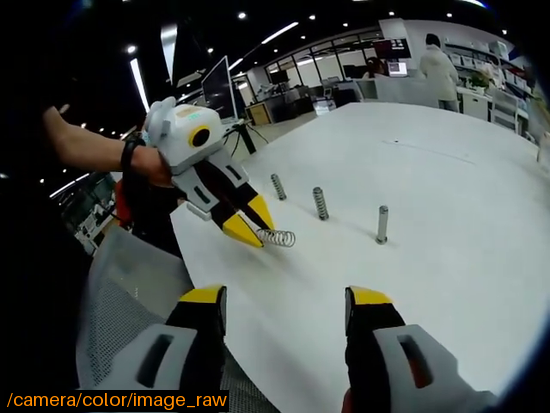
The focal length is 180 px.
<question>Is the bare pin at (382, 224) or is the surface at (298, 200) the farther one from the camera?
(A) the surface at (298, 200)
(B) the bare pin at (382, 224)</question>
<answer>A</answer>
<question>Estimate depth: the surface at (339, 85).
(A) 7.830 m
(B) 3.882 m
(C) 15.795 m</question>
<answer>B</answer>
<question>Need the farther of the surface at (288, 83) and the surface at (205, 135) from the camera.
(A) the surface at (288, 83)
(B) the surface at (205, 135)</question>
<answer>A</answer>
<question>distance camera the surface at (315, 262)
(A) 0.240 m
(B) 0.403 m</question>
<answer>A</answer>
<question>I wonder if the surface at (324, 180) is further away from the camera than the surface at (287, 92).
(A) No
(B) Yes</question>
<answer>A</answer>
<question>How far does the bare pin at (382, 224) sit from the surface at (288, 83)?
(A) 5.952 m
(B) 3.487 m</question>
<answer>A</answer>
